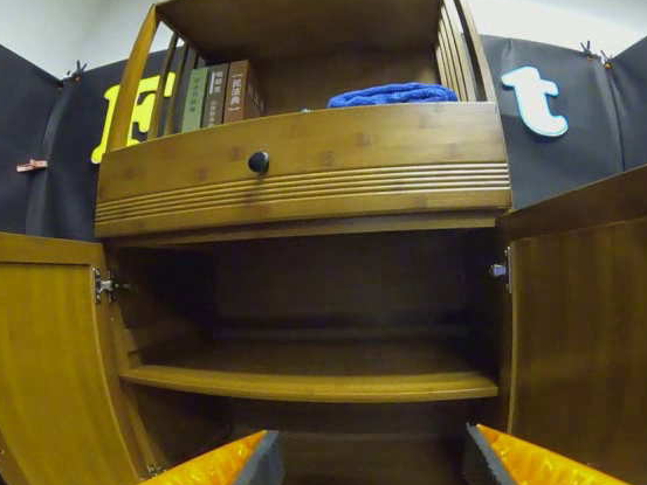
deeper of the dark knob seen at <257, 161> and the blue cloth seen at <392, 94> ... The blue cloth.
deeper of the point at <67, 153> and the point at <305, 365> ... The point at <67, 153>.
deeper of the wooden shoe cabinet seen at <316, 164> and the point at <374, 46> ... The point at <374, 46>.
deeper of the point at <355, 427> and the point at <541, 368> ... The point at <355, 427>.
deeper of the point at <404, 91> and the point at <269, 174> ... The point at <404, 91>.
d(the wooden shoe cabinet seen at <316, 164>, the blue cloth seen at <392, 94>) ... 7.9 inches.
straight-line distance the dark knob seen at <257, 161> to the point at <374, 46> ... 24.5 inches.
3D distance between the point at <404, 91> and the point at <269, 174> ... 9.8 inches.
